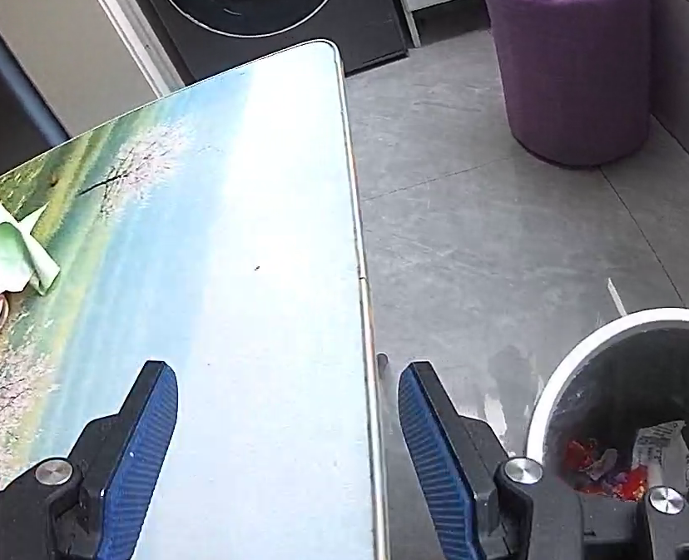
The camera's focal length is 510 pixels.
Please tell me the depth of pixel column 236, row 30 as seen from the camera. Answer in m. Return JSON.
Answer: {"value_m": 1.195}
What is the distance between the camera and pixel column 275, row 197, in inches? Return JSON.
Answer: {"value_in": 12.7}
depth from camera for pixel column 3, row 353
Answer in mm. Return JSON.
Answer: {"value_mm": 316}
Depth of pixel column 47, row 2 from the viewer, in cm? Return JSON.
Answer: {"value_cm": 98.6}
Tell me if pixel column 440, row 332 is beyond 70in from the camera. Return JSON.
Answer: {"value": false}
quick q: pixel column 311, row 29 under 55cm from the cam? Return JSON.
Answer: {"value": false}
